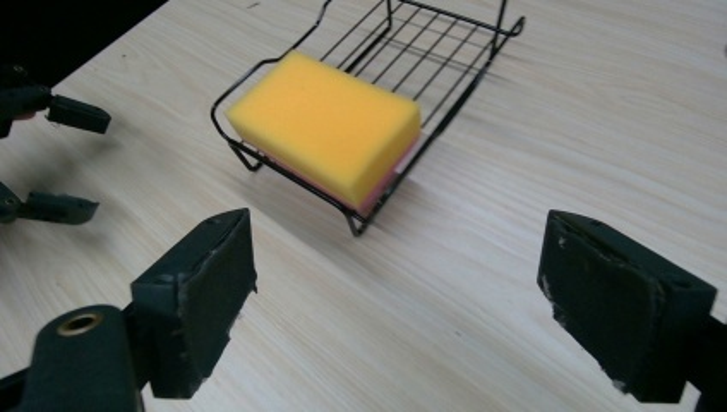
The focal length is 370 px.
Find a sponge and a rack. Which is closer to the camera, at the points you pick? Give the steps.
Sponge: pixel (331, 124), depth ≈ 22.5 cm
Rack: pixel (417, 48), depth ≈ 33.7 cm
Depths: 22.5 < 33.7
Closer to the camera: sponge
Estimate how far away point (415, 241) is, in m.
0.252
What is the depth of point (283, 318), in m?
0.240
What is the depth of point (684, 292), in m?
0.060
